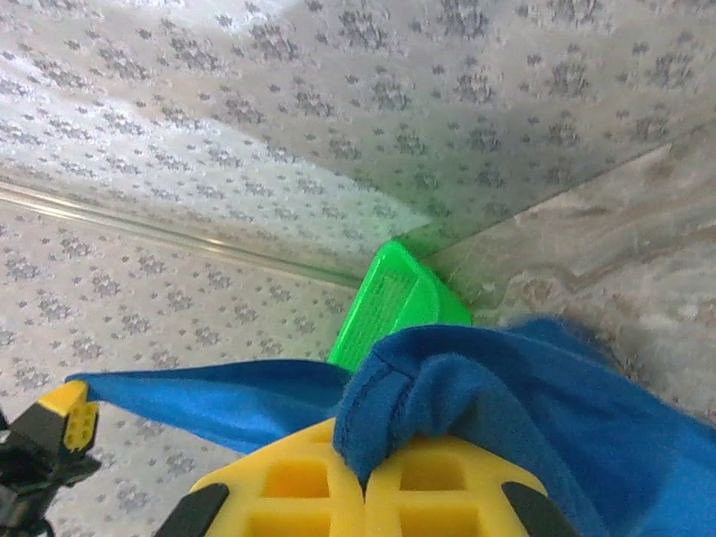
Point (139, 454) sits 0.747 metres from the camera.
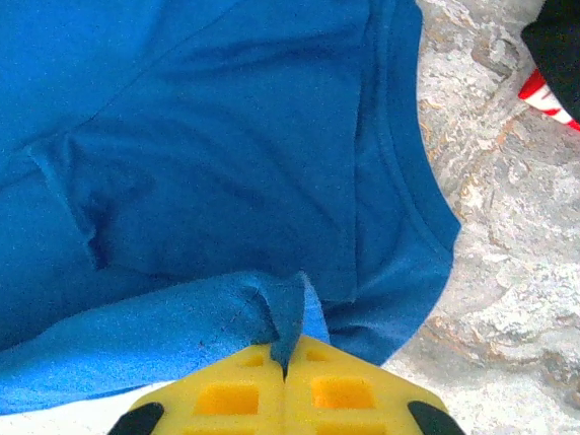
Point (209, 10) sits 0.217 metres from the camera.
